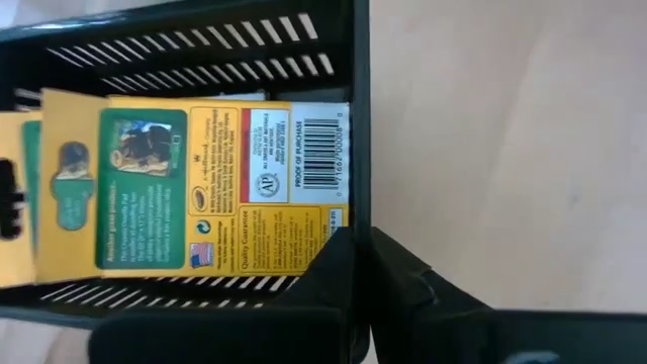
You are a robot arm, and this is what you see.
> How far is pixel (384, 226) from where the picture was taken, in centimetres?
I'd say 15.1 centimetres.
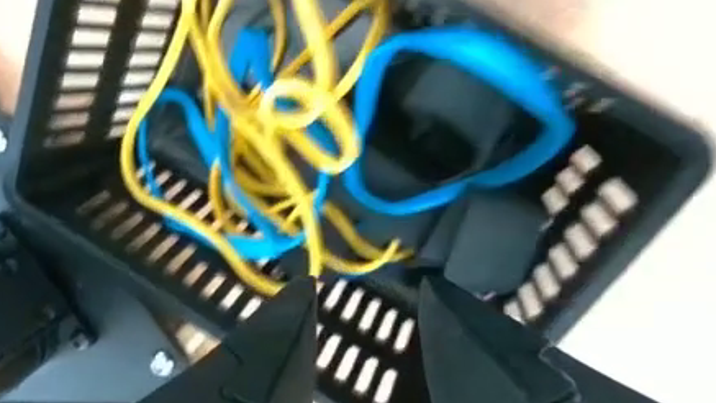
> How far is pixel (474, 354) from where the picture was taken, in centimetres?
I'd say 7.8 centimetres.
